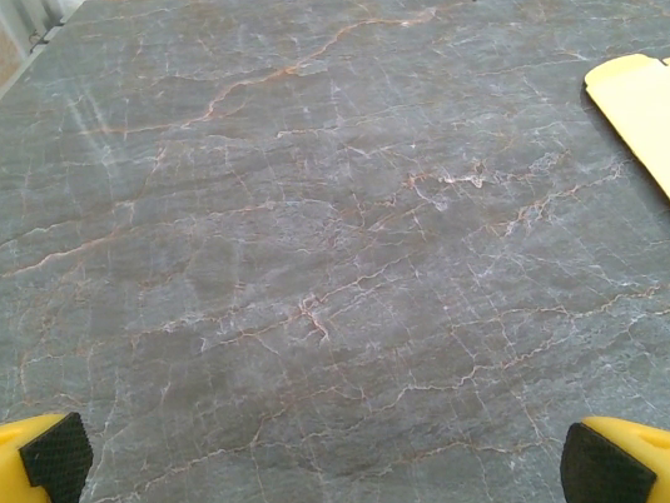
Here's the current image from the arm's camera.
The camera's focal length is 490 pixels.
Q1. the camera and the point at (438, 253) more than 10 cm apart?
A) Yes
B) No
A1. A

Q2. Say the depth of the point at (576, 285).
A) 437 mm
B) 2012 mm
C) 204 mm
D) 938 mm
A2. C

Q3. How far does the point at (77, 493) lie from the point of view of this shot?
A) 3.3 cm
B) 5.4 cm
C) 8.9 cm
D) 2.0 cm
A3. C

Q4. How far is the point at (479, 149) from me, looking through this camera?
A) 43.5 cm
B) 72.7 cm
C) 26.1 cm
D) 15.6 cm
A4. C

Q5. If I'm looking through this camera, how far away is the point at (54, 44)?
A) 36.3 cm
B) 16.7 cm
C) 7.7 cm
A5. A

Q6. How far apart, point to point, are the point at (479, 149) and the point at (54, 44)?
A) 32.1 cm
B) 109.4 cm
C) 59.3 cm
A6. A

